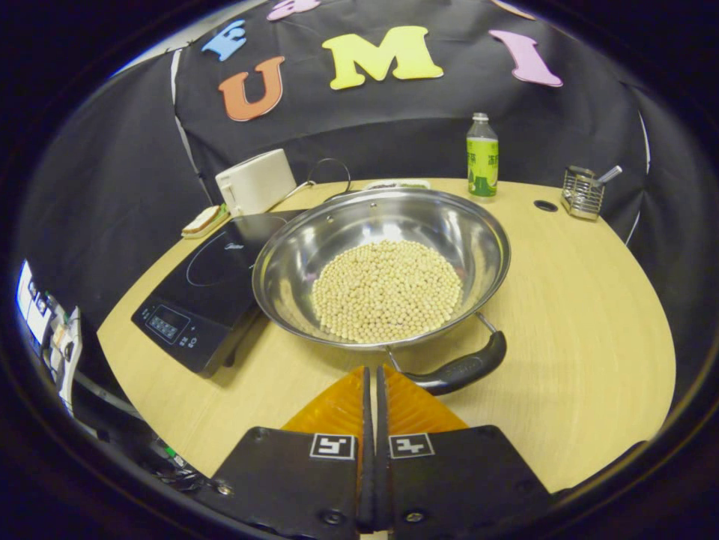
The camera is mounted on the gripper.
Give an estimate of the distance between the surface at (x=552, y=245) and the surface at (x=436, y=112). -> Close to 54.9 cm.
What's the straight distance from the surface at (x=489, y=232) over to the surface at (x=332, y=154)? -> About 67.1 cm apart.
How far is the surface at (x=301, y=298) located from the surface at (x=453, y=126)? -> Looks like 68.0 cm.
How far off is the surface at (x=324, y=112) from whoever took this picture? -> Around 61.9 cm.
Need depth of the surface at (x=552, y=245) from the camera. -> Its depth is about 28.4 cm.
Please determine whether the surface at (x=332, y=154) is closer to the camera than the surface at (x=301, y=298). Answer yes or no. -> No
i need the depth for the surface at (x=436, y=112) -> About 53.6 cm from the camera.
